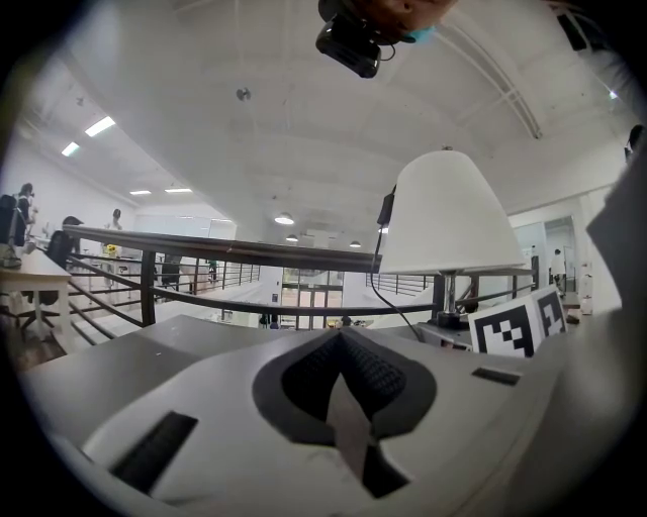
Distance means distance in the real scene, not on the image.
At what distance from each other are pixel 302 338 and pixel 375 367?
47 millimetres

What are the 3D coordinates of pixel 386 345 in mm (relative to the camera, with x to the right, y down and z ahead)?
(34, 53, 80)

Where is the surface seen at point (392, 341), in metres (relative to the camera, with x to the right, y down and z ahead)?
(0.039, 0.053, 0.084)

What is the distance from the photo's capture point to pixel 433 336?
0.165 metres

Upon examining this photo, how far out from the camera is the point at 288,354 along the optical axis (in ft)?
0.231

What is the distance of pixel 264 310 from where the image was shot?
513mm

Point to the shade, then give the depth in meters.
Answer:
[449,217], 0.176 meters

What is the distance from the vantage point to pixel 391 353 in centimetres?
7.1

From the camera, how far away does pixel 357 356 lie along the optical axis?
0.286 feet

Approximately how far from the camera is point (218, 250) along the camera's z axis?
485 millimetres

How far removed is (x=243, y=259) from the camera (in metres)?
0.497

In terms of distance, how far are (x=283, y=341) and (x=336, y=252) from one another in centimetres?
46.0

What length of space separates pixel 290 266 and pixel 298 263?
30mm

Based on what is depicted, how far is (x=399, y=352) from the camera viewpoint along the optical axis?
2.79 inches
